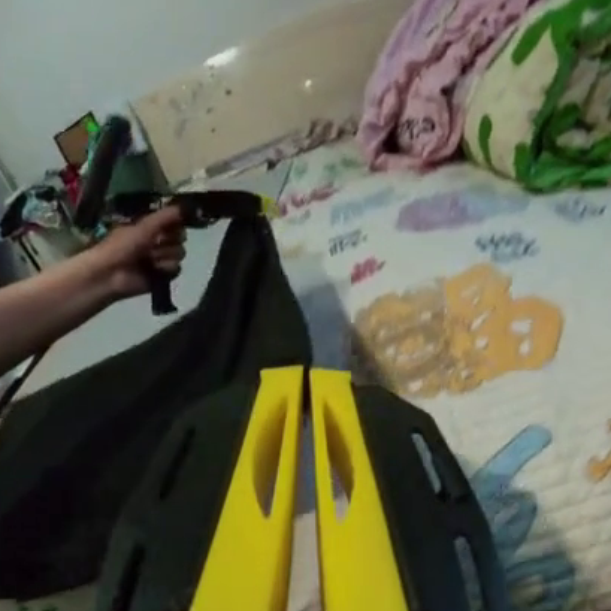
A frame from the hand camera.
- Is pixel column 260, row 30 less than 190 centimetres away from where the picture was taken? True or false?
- false
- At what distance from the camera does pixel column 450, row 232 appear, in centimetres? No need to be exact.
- 76 centimetres
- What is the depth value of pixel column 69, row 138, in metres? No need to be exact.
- 3.48 metres
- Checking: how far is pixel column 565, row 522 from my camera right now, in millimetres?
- 273 millimetres
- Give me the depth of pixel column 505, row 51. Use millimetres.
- 877 millimetres
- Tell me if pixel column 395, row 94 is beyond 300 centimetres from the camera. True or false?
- false
